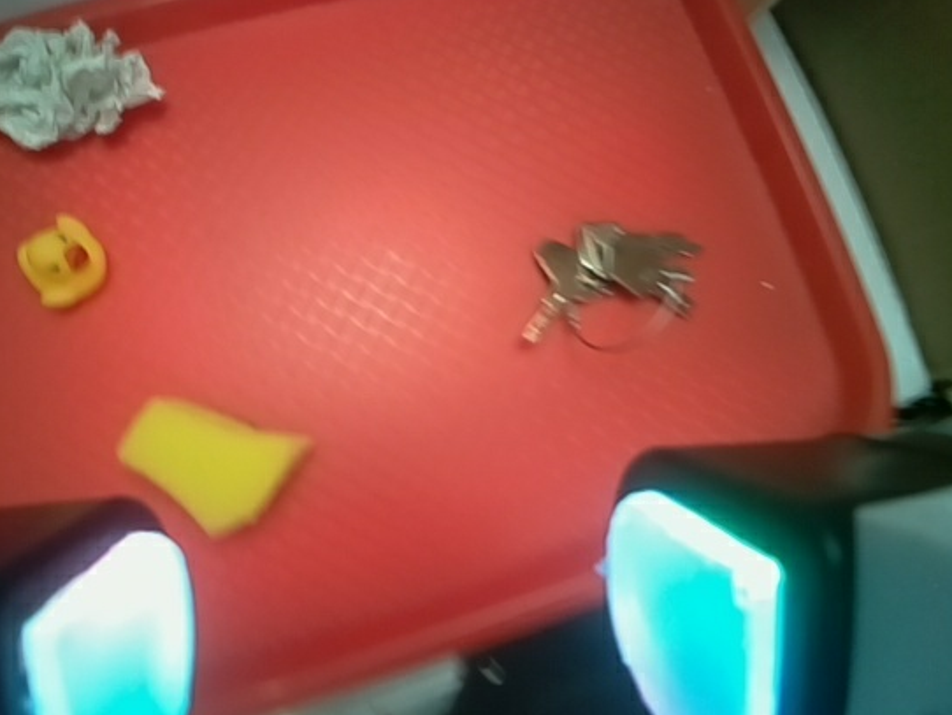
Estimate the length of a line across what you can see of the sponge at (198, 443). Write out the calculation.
Actual span ≈ 5.7 cm
Edge pixels: (146, 406), (273, 497)
Apparent span = √((273 - 146)² + (497 - 406)²) = 156 px
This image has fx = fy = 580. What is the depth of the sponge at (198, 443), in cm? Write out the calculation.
Distance from the camera = focal length × actual span / apparent span = 580 × 5.7 / 156 = 21.2 cm
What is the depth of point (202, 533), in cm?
21.9
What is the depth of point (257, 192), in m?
0.247
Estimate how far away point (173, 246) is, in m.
0.239
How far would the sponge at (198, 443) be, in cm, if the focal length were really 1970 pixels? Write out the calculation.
Distance from the camera = focal length × actual span / apparent span = 1970 × 5.7 / 156 = 72.0 cm
